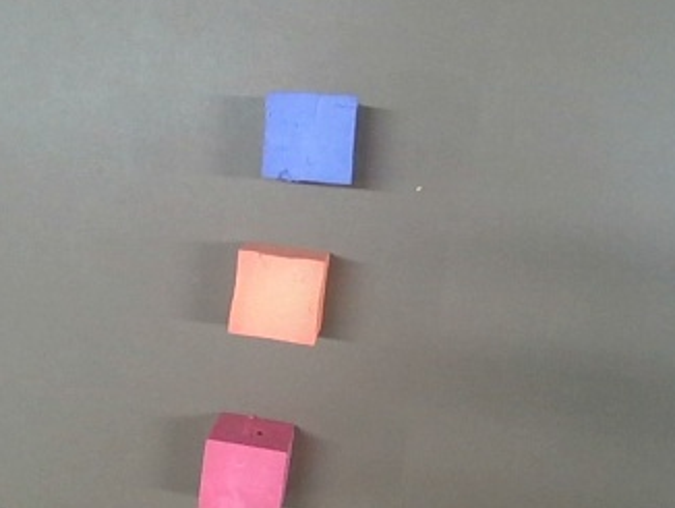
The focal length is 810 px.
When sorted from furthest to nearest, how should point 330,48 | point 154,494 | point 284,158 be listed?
point 154,494 > point 330,48 > point 284,158

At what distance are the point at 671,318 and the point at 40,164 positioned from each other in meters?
0.496

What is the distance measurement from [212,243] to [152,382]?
122mm

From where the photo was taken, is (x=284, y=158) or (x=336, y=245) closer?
(x=284, y=158)

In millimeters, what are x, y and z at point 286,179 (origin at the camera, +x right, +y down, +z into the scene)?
(-35, -51, 551)

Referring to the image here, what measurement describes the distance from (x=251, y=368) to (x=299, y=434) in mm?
65

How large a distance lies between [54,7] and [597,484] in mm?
554

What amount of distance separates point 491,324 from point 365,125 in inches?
7.03

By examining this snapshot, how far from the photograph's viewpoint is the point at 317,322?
562 millimetres

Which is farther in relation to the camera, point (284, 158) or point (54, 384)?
point (54, 384)

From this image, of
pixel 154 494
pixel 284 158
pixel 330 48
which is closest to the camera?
pixel 284 158

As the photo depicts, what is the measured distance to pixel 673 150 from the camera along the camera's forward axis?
1.963ft

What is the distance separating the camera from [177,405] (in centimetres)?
63.3

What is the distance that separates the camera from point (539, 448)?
2.061 ft

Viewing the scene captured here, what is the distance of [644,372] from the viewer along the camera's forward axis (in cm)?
61.9

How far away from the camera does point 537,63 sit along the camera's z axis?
0.593 meters

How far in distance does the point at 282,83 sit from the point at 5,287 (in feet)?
0.892

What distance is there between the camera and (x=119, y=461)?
2.098ft

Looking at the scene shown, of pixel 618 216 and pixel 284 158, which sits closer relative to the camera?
pixel 284 158

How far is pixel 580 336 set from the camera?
24.29 inches

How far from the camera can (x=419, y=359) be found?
2.043 ft

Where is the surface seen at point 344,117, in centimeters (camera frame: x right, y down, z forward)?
(0.4, -9.2, 54.4)

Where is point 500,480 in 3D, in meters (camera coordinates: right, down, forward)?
(0.126, 0.177, 0.632)
